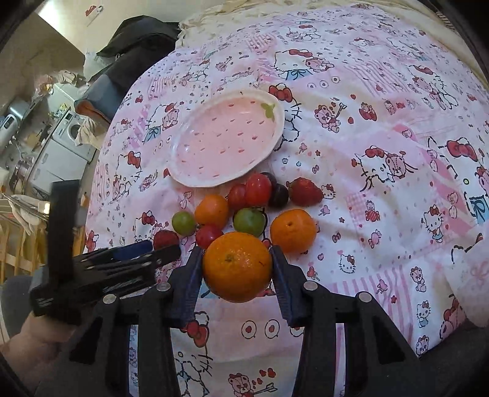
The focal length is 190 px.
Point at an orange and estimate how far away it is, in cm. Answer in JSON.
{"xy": [237, 262], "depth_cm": 9.4}
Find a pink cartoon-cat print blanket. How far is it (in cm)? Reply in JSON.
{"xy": [387, 124], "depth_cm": 17.2}
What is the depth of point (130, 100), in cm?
44.2
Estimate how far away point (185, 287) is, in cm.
7.6
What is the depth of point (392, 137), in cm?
16.1
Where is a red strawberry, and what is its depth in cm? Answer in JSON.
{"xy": [304, 193], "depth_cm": 18.1}
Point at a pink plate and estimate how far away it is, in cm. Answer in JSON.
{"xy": [229, 134], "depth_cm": 29.2}
